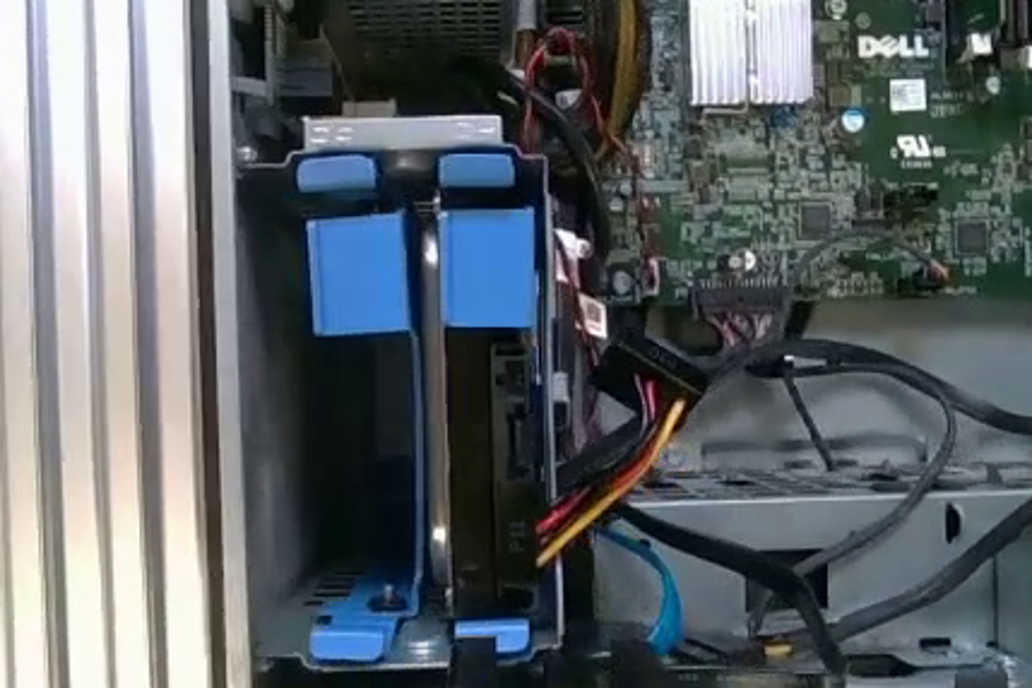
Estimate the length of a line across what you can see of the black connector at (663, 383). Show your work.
True size: about 2.3 cm
Opposite edges: (604, 353), (698, 401)
Size in the image = sqrt((698 - 604)^2 + (401 - 353)^2) = 106 px
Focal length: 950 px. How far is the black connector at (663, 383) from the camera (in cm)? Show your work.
Distance from the camera = focal length * true size / size in the image = 950 * 2.3 / 106 = 20.6 cm
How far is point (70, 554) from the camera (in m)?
0.37
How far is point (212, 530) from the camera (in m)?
0.20
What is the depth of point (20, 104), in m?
0.37
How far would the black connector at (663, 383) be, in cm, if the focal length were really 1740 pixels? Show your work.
Distance from the camera = focal length * true size / size in the image = 1740 * 2.3 / 106 = 37.8 cm
